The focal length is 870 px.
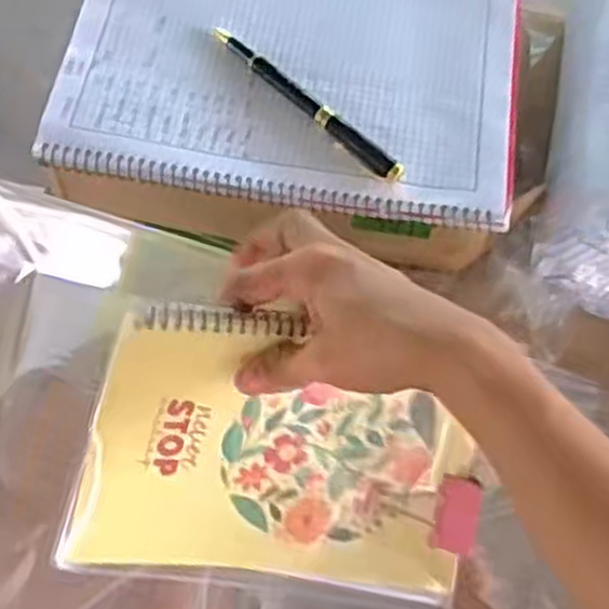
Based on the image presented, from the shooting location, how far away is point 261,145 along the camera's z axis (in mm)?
505

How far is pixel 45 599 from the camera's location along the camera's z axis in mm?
492

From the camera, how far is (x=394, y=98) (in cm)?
52.3

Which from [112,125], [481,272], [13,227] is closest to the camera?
[13,227]

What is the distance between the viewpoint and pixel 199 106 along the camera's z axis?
51.5cm

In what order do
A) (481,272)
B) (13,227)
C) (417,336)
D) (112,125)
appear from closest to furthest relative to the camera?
(417,336) < (13,227) < (112,125) < (481,272)

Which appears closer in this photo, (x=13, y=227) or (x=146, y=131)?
(x=13, y=227)

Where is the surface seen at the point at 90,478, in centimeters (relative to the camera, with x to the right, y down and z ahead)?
(-10.6, 8.5, 44.3)

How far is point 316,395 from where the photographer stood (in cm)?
45.6

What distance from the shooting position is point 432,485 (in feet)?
1.639

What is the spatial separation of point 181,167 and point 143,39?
0.314ft

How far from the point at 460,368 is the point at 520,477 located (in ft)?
0.161

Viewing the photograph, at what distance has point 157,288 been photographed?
1.779 feet

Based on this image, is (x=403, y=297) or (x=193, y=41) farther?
(x=193, y=41)

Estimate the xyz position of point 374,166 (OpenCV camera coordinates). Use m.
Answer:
(0.040, -0.080, 0.497)

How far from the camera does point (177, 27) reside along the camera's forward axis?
1.761 ft

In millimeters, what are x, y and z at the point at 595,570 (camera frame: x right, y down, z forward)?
(112, 101, 348)

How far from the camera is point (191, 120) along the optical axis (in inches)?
20.15

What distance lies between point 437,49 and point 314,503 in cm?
28.4

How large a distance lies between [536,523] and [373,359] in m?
0.092

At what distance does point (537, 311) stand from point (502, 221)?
0.210 ft

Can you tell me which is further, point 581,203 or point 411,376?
point 581,203
